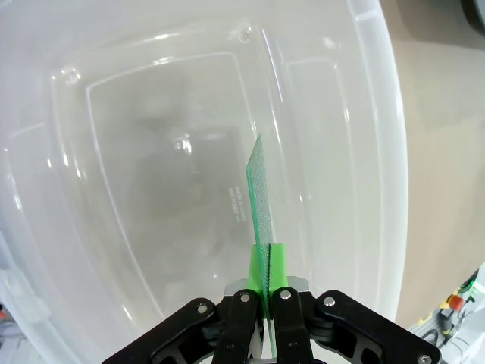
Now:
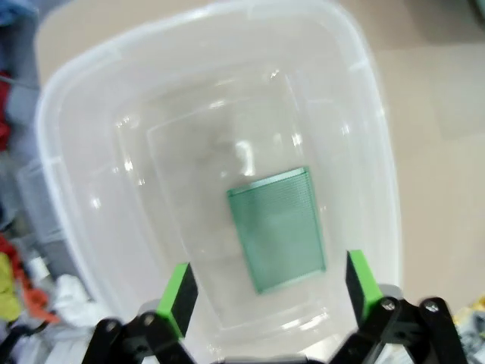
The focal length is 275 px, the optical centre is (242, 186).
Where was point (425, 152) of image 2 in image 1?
[407, 137]
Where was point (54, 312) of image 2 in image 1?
[1, 307]
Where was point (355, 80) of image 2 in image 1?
[362, 30]
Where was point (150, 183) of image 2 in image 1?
[87, 159]
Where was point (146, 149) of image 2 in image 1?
[84, 111]
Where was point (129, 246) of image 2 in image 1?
[61, 236]
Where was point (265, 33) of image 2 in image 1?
out of view
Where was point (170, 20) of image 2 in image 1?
out of view
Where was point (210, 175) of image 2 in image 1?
[161, 147]
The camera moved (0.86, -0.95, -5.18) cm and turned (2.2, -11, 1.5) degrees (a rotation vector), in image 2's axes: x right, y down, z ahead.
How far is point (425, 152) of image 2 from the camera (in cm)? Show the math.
In image 1: (407, 137)
Lens distortion: too large to triangulate
Estimated depth ≈ 27.8 cm
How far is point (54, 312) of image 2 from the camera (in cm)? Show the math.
In image 1: (1, 307)
Lens distortion: too large to triangulate
Estimated depth ≈ 101.1 cm
